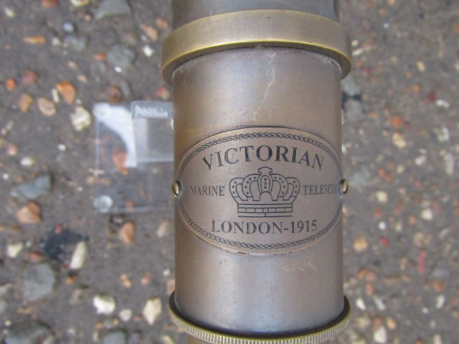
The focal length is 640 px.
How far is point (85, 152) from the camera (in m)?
0.229
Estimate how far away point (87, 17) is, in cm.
22.9
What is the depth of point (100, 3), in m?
0.230
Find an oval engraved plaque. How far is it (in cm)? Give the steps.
Pixel: (260, 190)
Edge pixels: (180, 191), (338, 190)
Size in the image = √((338 − 180)² + (191 − 190)²) = 158 px
Actual size ≈ 4.0 cm
Depth = focal length × actual size / size in the image = 640 × 4.0 / 158 = 16.2 cm
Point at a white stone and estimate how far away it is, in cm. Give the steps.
Pixel: (79, 256)
Edge pixels: (74, 269), (84, 241)
Size in the image = √((84 − 74)² + (269 − 241)²) = 30 px
Actual size ≈ 1.0 cm
Depth = focal length × actual size / size in the image = 640 × 1.0 / 30 = 21.3 cm
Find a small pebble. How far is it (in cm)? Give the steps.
Pixel: (32, 188)
Edge pixels: (11, 195), (50, 182)
Size in the image = √((50 − 11)² + (195 − 182)²) = 41 px
Actual size ≈ 1.4 cm
Depth = focal length × actual size / size in the image = 640 × 1.4 / 41 = 21.9 cm
